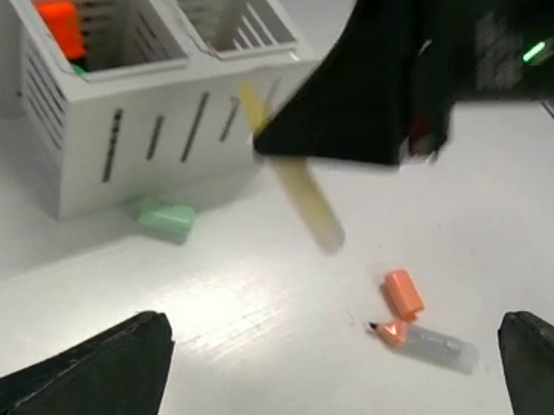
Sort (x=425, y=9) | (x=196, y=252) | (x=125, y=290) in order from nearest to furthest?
1. (x=425, y=9)
2. (x=125, y=290)
3. (x=196, y=252)

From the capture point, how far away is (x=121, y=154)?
428mm

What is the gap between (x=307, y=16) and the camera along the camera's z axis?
702 mm

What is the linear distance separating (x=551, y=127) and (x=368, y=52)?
23.05 inches

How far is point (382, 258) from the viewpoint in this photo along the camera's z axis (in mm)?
536

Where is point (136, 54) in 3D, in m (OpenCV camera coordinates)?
(-0.102, -0.112, 0.468)

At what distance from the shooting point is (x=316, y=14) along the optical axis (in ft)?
2.333

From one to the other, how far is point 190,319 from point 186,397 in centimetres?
5.8

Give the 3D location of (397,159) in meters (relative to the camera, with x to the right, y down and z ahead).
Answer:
(0.057, -0.022, 0.279)

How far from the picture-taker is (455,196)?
2.025 feet

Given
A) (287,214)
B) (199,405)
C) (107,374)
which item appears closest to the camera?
(107,374)

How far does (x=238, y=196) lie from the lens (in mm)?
523

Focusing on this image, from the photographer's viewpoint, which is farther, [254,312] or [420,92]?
[254,312]

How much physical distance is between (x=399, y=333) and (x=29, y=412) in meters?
0.420

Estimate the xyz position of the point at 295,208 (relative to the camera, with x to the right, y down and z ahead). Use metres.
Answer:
(0.017, 0.001, 0.536)

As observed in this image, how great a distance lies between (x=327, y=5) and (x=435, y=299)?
0.388m

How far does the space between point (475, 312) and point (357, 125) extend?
1.052 ft

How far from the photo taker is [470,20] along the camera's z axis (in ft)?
0.831

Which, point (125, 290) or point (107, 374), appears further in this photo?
point (125, 290)

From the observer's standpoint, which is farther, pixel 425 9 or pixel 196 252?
pixel 196 252

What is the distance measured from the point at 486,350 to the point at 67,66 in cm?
39.9

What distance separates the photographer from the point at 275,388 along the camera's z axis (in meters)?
0.433

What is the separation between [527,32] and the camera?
247 millimetres
